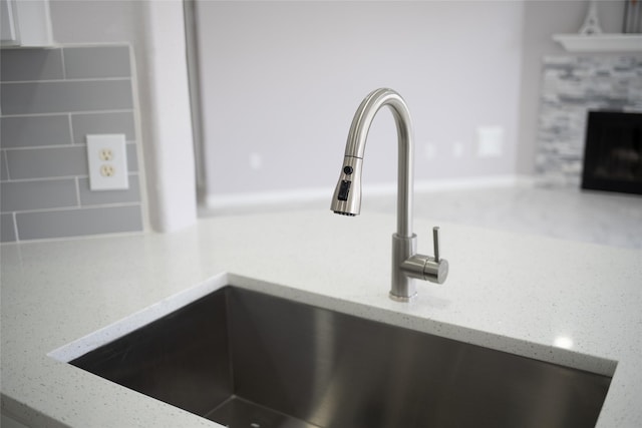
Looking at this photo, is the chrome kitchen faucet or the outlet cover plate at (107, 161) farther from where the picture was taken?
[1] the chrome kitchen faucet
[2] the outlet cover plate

2

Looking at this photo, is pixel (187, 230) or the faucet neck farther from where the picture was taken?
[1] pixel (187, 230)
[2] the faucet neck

1

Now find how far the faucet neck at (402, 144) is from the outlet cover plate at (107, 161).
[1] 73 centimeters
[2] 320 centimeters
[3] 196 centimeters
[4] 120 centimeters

1

